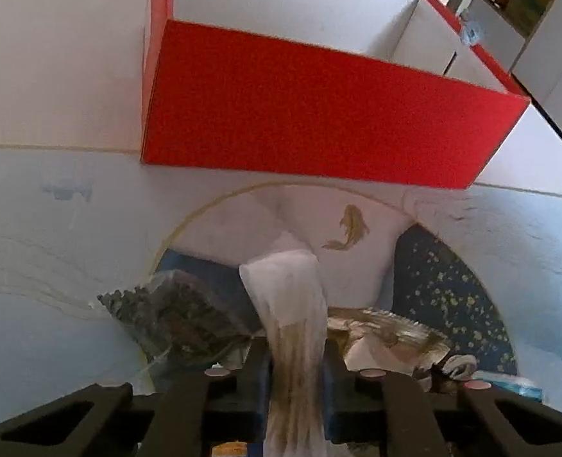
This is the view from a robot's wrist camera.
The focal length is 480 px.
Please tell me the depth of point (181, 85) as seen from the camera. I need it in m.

It's about 0.272 m away.

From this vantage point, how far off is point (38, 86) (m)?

0.338 m or so.

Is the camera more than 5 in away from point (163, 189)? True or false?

True.

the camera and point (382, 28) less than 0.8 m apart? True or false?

True.

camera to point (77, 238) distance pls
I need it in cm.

I'd estimate 26.3 cm.

